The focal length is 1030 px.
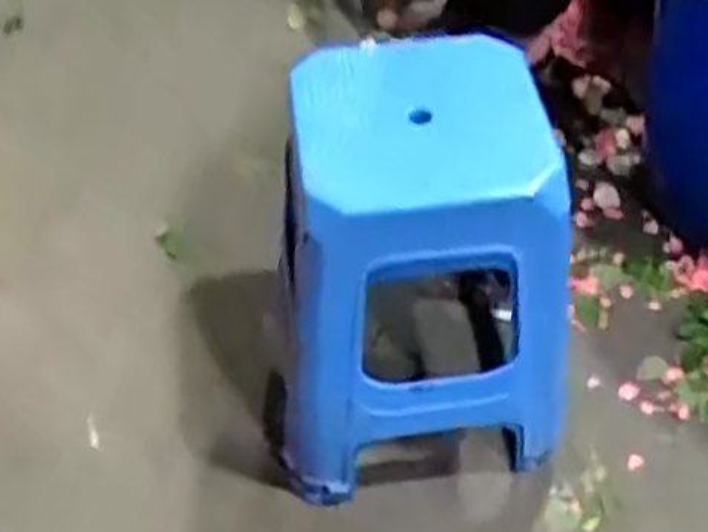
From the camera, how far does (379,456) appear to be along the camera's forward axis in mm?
1416

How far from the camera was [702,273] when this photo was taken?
5.898ft

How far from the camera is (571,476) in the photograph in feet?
4.907

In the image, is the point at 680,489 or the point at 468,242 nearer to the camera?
the point at 468,242

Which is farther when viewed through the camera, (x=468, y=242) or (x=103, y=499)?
(x=103, y=499)

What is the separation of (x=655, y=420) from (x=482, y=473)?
0.280m

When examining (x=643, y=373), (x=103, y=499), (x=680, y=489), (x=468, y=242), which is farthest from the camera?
(x=643, y=373)

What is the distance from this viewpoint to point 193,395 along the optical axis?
1.553 meters

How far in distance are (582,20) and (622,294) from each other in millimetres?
688

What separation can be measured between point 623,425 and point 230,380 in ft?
1.961

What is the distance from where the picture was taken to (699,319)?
171.3 cm

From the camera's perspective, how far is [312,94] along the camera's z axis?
127.1cm

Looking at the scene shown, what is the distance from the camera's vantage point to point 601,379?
1.607 metres

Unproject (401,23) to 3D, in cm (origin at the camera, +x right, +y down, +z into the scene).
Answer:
(11.1, -56.6, 237.1)

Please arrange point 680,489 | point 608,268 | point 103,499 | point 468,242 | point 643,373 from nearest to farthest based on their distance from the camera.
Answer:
point 468,242 → point 103,499 → point 680,489 → point 643,373 → point 608,268

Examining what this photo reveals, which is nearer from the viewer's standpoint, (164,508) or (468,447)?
(164,508)

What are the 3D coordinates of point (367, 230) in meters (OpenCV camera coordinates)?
(0.015, -0.040, 1.141)

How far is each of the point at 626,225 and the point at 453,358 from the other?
15.81 inches

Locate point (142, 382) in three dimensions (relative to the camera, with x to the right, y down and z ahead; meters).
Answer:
(-0.315, 0.173, 1.548)

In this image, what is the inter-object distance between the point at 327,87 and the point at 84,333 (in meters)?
0.630

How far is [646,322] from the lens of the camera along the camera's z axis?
170.9 centimetres

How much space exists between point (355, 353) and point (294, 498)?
0.290m

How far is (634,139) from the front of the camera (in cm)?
206.9
